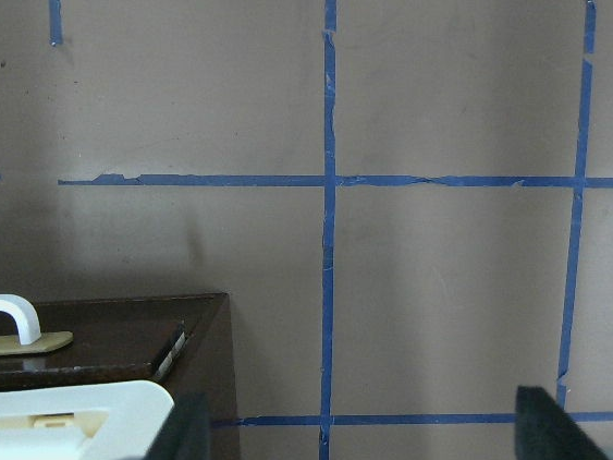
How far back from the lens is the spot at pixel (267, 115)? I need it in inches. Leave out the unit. 18.1
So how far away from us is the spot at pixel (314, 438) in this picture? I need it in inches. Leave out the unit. 20.2
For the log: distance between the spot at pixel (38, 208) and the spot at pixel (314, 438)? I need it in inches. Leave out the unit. 13.6
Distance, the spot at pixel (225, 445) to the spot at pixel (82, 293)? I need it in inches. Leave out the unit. 7.7
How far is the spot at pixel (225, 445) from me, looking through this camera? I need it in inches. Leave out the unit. 17.6
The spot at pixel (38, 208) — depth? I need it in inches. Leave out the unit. 18.7
